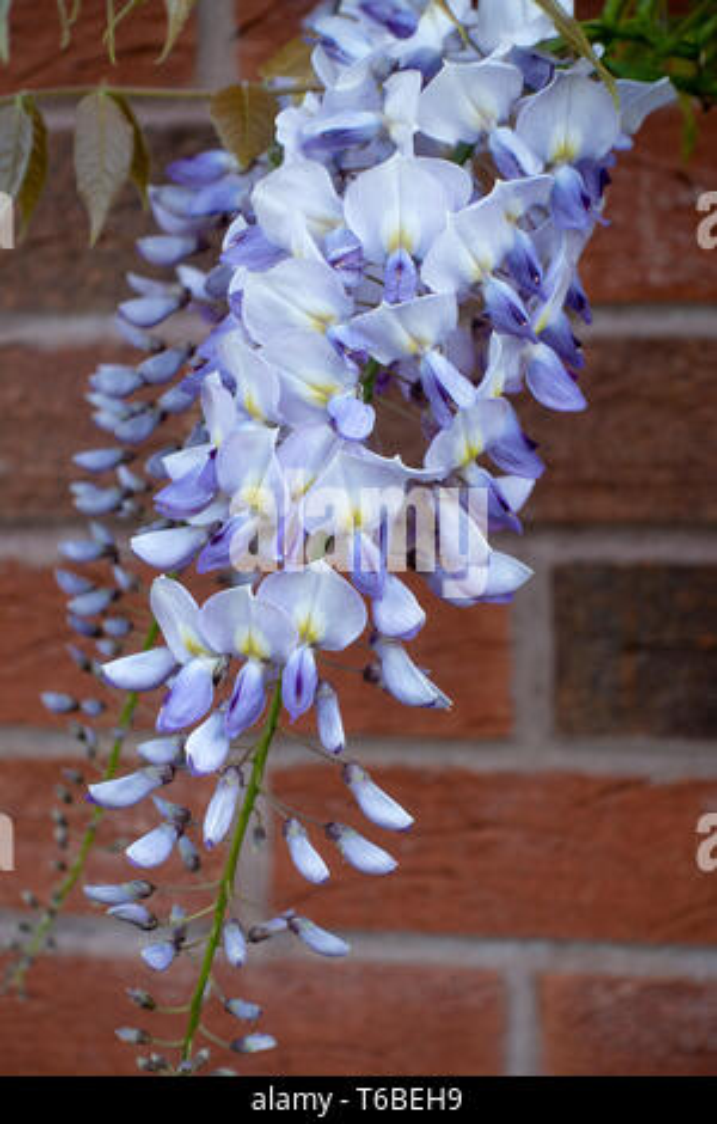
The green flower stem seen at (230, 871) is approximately 0.1 inches in width.
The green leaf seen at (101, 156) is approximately 0.6 inches in width.
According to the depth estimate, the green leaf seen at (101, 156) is 21.3 inches from the camera.
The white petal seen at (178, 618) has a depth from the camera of 18.0 inches.
